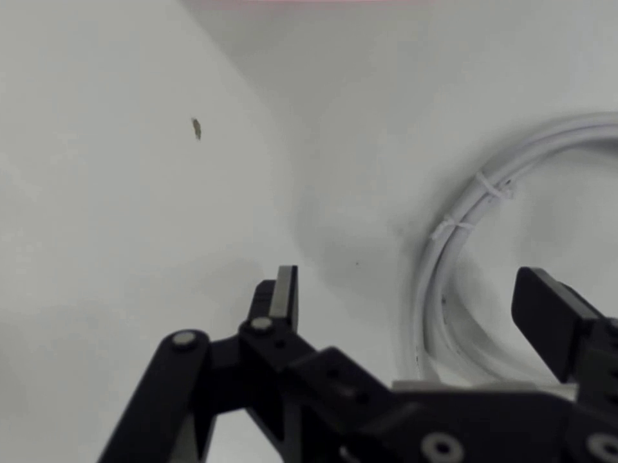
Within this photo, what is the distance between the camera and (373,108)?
0.522ft

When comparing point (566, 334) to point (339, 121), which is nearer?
point (566, 334)

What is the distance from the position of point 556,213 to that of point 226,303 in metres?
0.133

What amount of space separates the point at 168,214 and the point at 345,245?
70 millimetres

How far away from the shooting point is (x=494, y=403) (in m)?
0.084

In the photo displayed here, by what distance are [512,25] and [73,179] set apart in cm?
16.9

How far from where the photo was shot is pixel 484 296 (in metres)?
0.174

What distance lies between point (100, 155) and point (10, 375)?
106 millimetres

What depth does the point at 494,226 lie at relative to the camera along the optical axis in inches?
6.56

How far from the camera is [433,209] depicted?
16.7 cm

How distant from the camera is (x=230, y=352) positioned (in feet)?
0.375

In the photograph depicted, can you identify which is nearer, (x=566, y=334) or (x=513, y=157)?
(x=566, y=334)

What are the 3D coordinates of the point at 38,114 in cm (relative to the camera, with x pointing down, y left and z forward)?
(-4.3, 10.0, 16.5)

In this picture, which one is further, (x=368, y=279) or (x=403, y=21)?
(x=368, y=279)

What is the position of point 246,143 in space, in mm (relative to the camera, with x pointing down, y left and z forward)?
(-33, 23, 164)

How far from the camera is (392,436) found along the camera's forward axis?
7.2 cm

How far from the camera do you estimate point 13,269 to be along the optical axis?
0.181 metres
